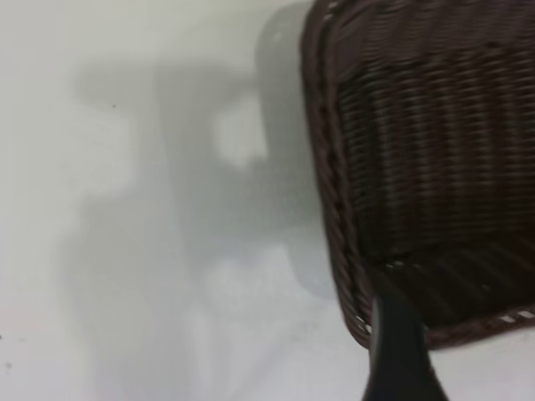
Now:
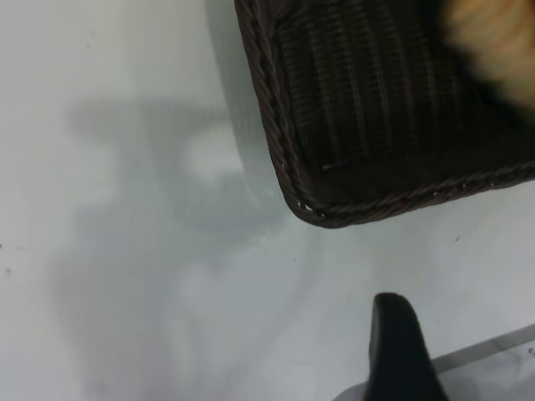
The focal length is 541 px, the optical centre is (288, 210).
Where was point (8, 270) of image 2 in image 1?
[13, 361]
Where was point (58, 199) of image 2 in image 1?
[74, 282]
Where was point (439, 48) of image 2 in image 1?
[528, 123]
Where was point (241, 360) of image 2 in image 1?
out of view
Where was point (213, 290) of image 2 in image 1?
[245, 390]
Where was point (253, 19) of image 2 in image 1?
[322, 108]
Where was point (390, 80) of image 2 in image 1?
[467, 157]
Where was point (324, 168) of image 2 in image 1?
[383, 257]
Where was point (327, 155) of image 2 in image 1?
[387, 242]
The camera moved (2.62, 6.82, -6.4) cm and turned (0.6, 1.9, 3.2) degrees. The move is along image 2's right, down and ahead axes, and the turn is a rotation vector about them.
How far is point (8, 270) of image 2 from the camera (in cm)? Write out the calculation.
In image 1: (13, 361)
Lens distortion: small
Corrected for the turn = (13, 361) rotated by (-0.6, -1.9, -3.2) degrees = (-2, 386)
Disparity in y = 386 - 270 = 116 px
Pixels from centre = 386 - 210 = 176 px
Depth = (focal length * move down - pixels from centre * move ahead) / disparity = (541 * 6.82 - 176 * (-6.4)) / 116 = (3689.62 - (-1126.4)) / 116 = 4816.02 / 116 = 41.5 cm
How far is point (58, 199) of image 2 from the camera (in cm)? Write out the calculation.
In image 1: (74, 282)
Lens distortion: small
Corrected for the turn = (74, 282) rotated by (-0.6, -1.9, -3.2) degrees = (57, 301)
Disparity in y = 301 - 199 = 102 px
Pixels from centre = 301 - 210 = 91 px
Depth = (focal length * move down - pixels from centre * move ahead) / disparity = (541 * 6.82 - 91 * (-6.4)) / 102 = (3689.62 - (-582.4)) / 102 = 4272.02 / 102 = 41.9 cm
